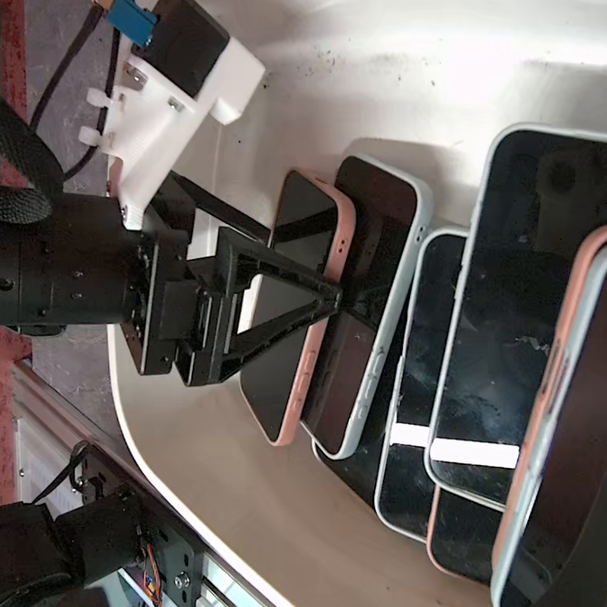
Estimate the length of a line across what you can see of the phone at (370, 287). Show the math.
True size ≈ 15.3 cm
Edges: (347, 456), (387, 166)
Size in the image = √((387 − 347)² + (456 − 166)²) = 293 px
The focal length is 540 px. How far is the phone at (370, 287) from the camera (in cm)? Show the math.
Depth = focal length × true size / size in the image = 540 × 15.3 / 293 = 28.2 cm
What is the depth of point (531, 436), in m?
0.216
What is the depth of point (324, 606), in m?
0.267
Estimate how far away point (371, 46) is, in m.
0.282
